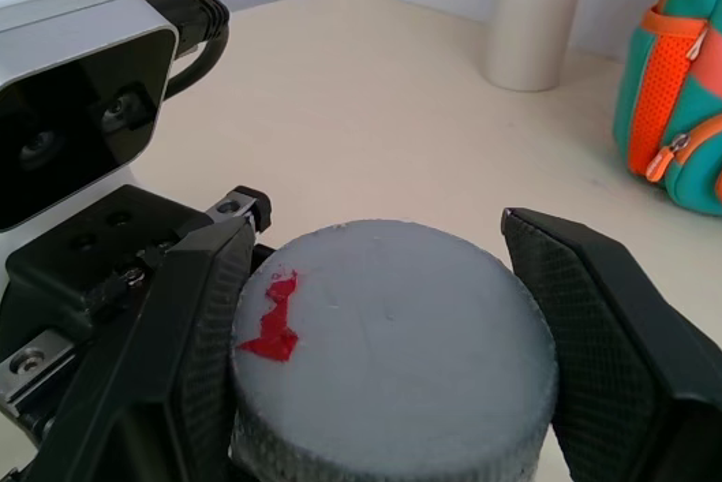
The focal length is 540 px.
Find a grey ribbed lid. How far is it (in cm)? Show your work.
Pixel: (406, 407)
Endpoints: (234, 370), (556, 370)
Size in the image = 556 - 234 = 322 px
Actual size ~ 4.5 cm
Distance from the camera = focal length * actual size / size in the image = 540 * 4.5 / 322 = 7.5 cm
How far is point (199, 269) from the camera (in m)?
0.076
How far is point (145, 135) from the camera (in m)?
0.123
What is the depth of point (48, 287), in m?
0.111
